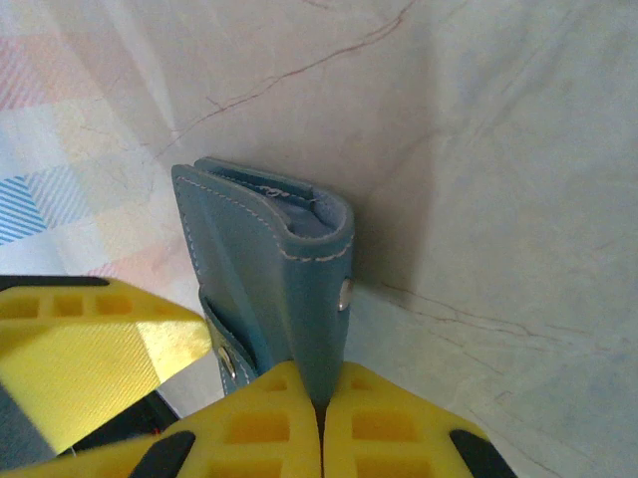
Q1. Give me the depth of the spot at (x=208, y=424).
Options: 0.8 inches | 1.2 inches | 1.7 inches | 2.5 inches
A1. 2.5 inches

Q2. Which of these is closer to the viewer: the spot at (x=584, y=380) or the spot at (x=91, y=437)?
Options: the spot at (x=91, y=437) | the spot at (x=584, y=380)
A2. the spot at (x=584, y=380)

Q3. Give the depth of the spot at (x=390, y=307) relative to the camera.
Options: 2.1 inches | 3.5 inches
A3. 3.5 inches

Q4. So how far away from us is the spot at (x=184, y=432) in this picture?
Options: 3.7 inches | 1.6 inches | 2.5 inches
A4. 2.5 inches

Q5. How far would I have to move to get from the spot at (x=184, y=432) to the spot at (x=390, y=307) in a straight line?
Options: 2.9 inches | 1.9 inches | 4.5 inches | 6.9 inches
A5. 1.9 inches

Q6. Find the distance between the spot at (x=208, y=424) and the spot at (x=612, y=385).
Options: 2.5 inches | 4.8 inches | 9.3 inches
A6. 2.5 inches

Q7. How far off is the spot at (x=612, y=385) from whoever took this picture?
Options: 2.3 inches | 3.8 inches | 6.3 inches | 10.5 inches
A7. 2.3 inches

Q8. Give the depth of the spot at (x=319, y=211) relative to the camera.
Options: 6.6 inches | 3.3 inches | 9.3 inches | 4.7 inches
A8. 3.3 inches

